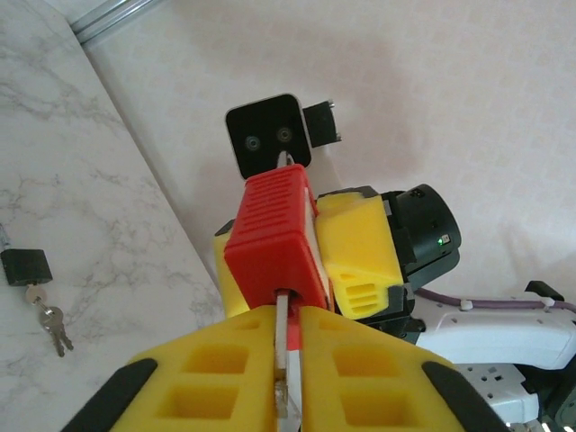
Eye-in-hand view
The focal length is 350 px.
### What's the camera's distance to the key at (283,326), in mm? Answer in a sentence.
From where the picture was taken, the key at (283,326) is about 79 millimeters away.

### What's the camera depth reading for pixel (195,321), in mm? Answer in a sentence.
The distance from the camera to pixel (195,321) is 516 millimeters.

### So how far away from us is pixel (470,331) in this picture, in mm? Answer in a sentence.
Judging by eye, pixel (470,331) is 308 millimeters from the camera.

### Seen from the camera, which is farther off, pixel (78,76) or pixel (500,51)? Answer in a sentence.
Ranking pixel (78,76) and pixel (500,51) by depth, the farther comes out as pixel (500,51).

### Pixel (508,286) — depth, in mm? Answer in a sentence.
Looking through the camera, pixel (508,286) is about 703 millimeters away.

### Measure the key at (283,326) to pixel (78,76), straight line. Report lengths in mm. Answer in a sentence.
The distance from the key at (283,326) to pixel (78,76) is 646 millimeters.

